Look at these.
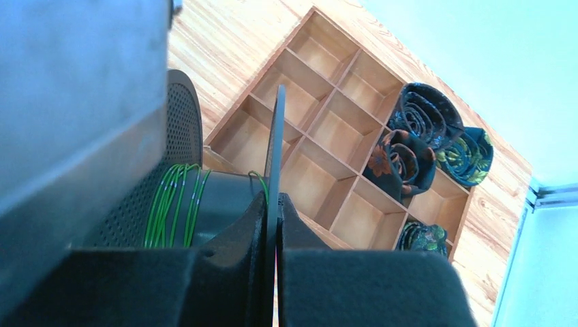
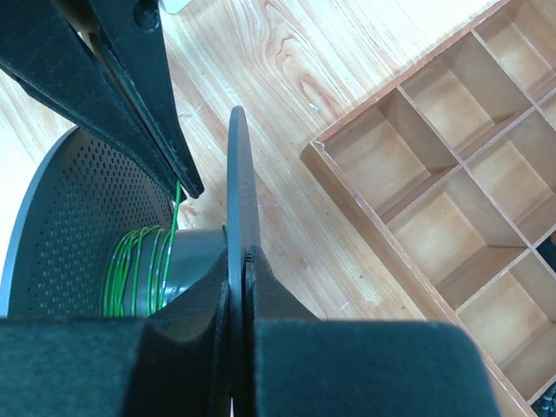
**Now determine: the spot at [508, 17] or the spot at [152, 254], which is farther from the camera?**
The spot at [508, 17], I'd say.

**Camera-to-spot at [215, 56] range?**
Around 34.3 cm.

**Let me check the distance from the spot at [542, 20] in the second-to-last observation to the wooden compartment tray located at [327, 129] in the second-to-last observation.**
About 31.6 cm.

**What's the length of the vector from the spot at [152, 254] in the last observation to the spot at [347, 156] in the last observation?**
Looks like 22.4 cm.

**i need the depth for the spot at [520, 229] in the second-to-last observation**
I'd estimate 53.7 cm.

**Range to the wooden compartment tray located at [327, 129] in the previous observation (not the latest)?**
The wooden compartment tray located at [327, 129] in the previous observation (not the latest) sits about 41.8 cm away.

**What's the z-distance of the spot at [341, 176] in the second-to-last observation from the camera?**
38.7 cm, roughly.

